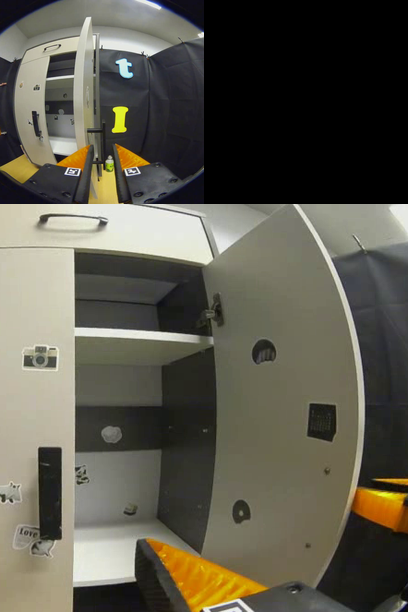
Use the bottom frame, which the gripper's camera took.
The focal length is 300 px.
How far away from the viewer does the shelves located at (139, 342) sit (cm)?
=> 47.9 centimetres.
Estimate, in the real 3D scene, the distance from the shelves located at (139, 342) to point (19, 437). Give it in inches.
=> Somewhere around 10.3 inches.
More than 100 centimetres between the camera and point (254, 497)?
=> No
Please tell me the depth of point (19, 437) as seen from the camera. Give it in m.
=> I'd estimate 0.342 metres.
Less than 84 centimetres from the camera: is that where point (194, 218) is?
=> Yes
